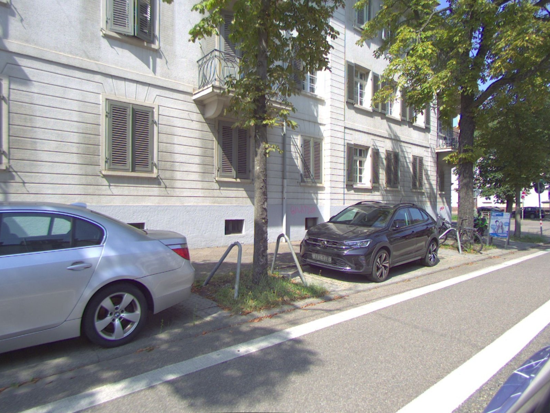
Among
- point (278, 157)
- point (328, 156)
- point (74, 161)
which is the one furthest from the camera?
point (328, 156)

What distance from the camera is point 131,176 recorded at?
854 cm

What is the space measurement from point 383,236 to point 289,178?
5.93 m

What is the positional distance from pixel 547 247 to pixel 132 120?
47.9ft

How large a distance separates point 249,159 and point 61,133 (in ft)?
17.8

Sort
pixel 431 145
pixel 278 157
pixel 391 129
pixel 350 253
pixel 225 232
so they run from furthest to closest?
1. pixel 431 145
2. pixel 391 129
3. pixel 278 157
4. pixel 225 232
5. pixel 350 253

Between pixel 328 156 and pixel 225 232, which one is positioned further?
pixel 328 156

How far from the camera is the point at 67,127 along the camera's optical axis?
754 cm

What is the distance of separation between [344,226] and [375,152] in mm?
9263

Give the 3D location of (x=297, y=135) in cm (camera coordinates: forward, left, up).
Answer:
(1268, -83, 254)

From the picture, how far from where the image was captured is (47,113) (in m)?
7.29

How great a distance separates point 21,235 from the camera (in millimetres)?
3291

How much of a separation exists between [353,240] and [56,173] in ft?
21.8

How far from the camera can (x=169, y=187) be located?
9292 millimetres

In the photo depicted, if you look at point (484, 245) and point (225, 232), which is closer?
point (225, 232)

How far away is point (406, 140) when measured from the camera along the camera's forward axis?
57.6 feet

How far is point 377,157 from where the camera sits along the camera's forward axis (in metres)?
15.8

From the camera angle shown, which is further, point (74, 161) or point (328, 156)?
point (328, 156)

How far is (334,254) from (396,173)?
39.0 feet

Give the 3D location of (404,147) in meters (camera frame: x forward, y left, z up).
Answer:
(17.38, -6.39, 2.84)

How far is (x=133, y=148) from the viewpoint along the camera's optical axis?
8.57m

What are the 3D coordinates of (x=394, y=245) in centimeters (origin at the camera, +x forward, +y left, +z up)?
(724, -246, -77)

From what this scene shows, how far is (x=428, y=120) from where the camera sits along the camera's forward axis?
1905 centimetres
